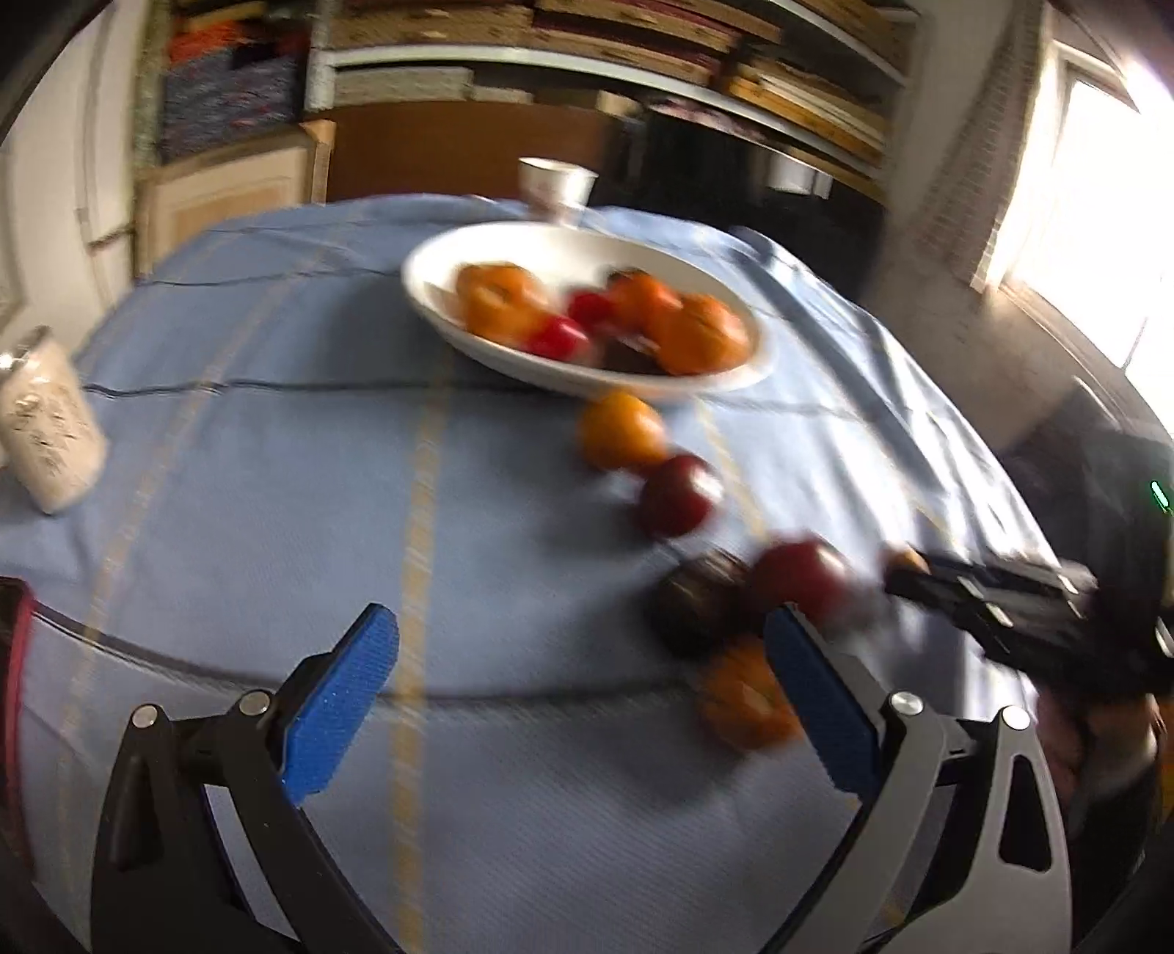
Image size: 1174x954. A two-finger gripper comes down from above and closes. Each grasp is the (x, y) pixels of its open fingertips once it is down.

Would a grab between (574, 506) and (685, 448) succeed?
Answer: Yes

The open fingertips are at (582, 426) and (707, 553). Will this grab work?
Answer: No

